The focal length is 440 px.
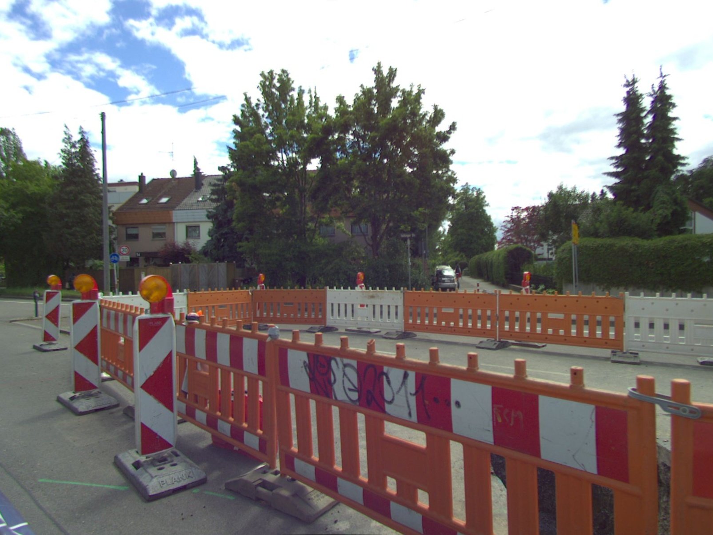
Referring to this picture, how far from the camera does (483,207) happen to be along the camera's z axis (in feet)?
231

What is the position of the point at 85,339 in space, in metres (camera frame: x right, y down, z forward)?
(-6.47, 1.67, 10.32)

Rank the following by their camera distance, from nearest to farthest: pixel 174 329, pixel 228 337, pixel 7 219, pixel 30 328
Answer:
1. pixel 174 329
2. pixel 228 337
3. pixel 30 328
4. pixel 7 219

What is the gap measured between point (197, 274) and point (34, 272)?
91.7 feet

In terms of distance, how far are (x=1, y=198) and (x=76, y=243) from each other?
1321cm

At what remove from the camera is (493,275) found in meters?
36.3

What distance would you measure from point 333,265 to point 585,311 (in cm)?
1407

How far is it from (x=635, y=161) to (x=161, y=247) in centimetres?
3505

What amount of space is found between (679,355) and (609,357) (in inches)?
38.8

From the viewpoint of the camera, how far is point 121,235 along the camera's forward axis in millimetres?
39427

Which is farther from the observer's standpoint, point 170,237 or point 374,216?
point 170,237

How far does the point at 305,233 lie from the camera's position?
73.9 ft

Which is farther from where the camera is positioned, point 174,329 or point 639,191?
point 639,191

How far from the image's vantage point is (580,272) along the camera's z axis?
52.8 ft

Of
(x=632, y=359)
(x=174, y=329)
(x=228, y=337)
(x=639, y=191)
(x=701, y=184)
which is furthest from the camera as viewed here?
(x=701, y=184)

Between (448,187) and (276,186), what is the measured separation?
784 centimetres

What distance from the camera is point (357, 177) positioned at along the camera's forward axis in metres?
17.4

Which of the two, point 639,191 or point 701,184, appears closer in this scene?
point 639,191

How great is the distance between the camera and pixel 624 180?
65.1 ft

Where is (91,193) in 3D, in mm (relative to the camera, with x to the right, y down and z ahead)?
(-23220, -6309, 37816)

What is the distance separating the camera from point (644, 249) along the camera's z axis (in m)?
14.8

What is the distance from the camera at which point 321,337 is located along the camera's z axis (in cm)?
1101

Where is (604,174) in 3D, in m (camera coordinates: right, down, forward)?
(11.05, -4.04, 20.41)
